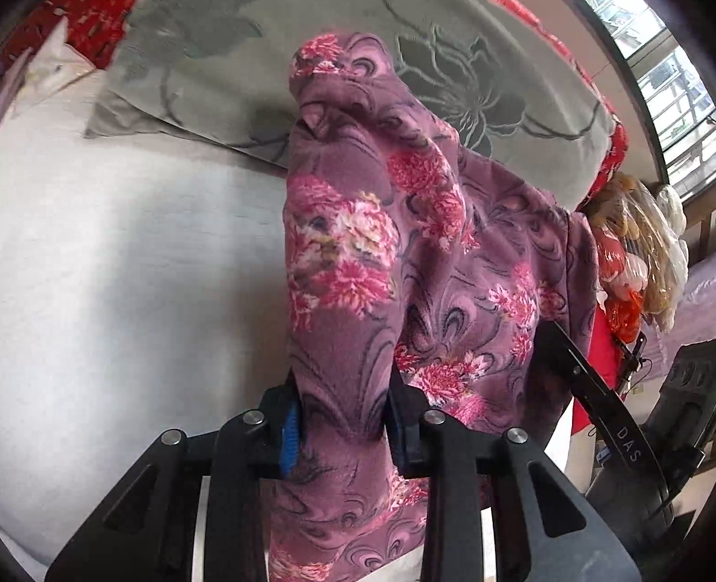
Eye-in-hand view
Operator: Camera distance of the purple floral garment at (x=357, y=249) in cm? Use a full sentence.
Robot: The estimated depth of the purple floral garment at (x=357, y=249) from the camera is 9.1 centimetres.
